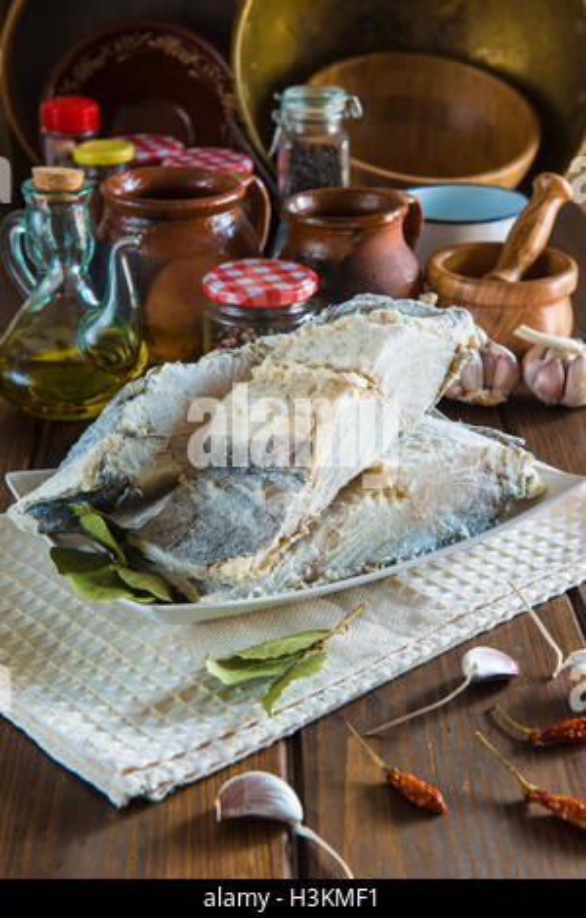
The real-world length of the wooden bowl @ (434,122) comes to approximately 18.8 cm.
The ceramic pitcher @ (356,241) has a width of 8.3 cm.
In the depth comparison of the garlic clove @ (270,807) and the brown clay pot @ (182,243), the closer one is the garlic clove.
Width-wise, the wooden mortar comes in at 9.9 cm.
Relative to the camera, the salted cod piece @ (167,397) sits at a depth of 91.6 cm.
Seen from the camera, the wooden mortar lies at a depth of 113.0 cm.
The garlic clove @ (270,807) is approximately 1.7 cm in width.
